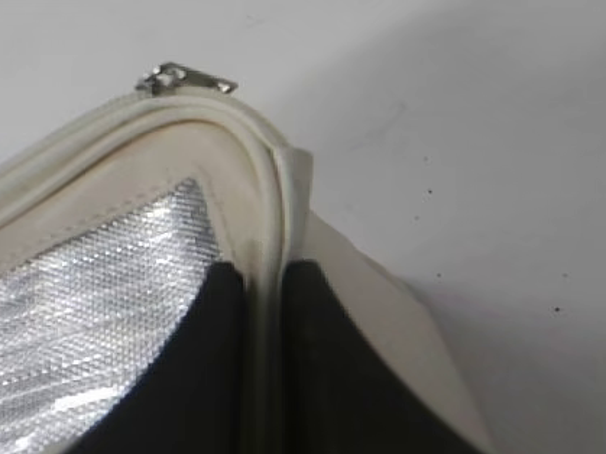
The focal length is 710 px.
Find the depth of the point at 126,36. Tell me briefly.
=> Measured from the camera, the point at 126,36 is 15.5 inches away.
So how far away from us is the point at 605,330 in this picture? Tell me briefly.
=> The camera sees the point at 605,330 at a depth of 9.8 inches.
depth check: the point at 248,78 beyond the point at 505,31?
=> Yes.
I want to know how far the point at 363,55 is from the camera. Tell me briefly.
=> From the viewpoint of this photo, the point at 363,55 is 12.8 inches away.
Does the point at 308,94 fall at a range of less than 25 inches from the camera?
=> Yes.
